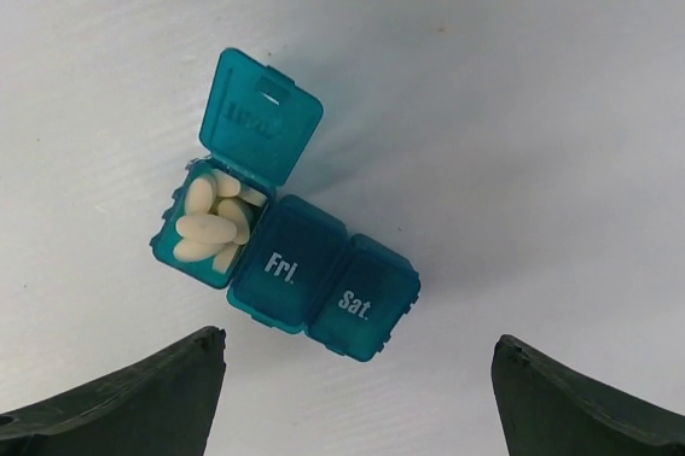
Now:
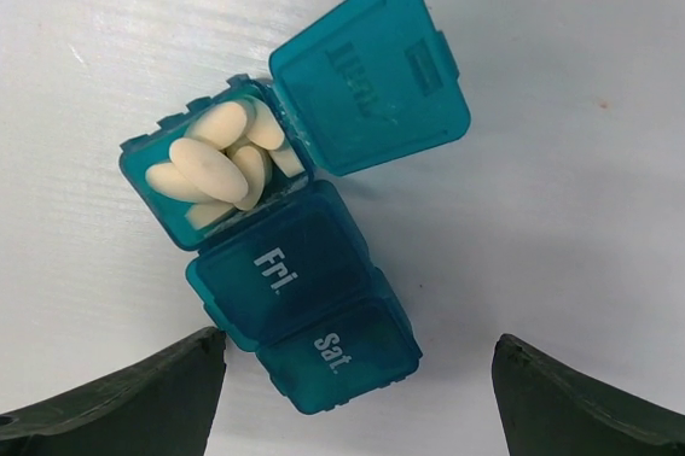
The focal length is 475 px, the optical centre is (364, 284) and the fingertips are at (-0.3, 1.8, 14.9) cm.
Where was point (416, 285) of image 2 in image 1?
[395, 230]
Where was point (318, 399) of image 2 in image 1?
[368, 345]
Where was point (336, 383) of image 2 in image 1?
[372, 326]
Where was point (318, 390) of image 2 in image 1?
[364, 338]
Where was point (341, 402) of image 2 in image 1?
[385, 339]
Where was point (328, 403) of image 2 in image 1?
[376, 345]
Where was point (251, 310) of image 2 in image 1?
[285, 304]
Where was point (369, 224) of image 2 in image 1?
[335, 208]
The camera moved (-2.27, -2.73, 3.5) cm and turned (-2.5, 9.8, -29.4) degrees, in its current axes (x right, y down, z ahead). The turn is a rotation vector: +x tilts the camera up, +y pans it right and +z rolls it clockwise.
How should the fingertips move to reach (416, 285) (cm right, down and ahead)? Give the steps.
Same point in image 1: (395, 230)
Lens distortion: small
Without the rotation = (395, 230) rotated by (2.5, -9.8, 29.4) degrees = (345, 212)
Disparity in y = 212 - 285 = -73 px
Pixels from centre = 212 - 284 = -72 px
Depth = (focal length × move down - pixels from centre × move ahead) / disparity = (475 × (-2.73) - (-72) × 3.5) / (-73) = (-1296.75 - (-252)) / (-73) = -1044.75 / (-73) = 14.3 cm
Right of the camera = (x - centre x) × depth / focal length = (416 - 364) × 14.3 / 475 = 1.6 cm
Down from the camera = (y - centre y) × depth / focal length = (285 - 284) × 14.3 / 475 = 0.0 cm
From the fingertips = (right, down, depth) - fingertips = (1.6, 0.0, 14.3) - (-0.3, 1.8, 14.9) = (1.9, -1.8, -0.6) cm
Would the fingertips close on that exact spot? maybe
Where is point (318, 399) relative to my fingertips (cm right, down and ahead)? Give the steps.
Same point in image 1: (368, 345)
Lens distortion: small
Without the rotation = (368, 345) rotated by (2.5, -9.8, 29.4) degrees = (264, 299)
Disparity in y = 299 - 399 = -100 px
Pixels from centre = 299 - 284 = 15 px
Depth = (focal length × move down - pixels from centre × move ahead) / disparity = (475 × (-2.73) - 15 × 3.5) / (-100) = (-1296.75 - 52.5) / (-100) = -1349.25 / (-100) = 13.5 cm
Right of the camera = (x - centre x) × depth / focal length = (318 - 364) × 13.5 / 475 = -1.3 cm
Down from the camera = (y - centre y) × depth / focal length = (399 - 284) × 13.5 / 475 = 3.3 cm
From the fingertips = (right, down, depth) - fingertips = (-1.3, 3.3, 13.5) - (-0.3, 1.8, 14.9) = (-1.0, 1.5, -1.4) cm
Would the fingertips close on that exact spot? yes
